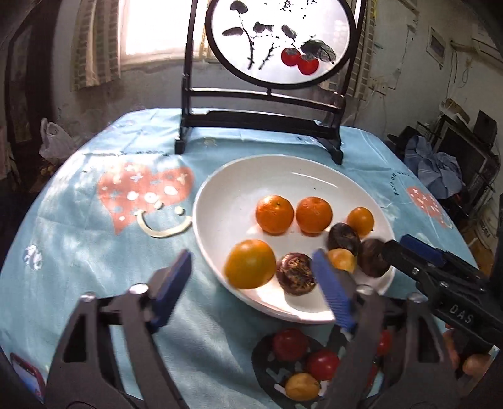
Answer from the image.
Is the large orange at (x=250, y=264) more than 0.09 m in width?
No
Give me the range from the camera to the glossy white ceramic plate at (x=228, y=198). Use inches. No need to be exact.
Around 10 in
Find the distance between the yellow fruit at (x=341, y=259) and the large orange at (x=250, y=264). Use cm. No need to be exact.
Around 9 cm
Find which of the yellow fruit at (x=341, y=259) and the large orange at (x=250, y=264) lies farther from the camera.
The yellow fruit
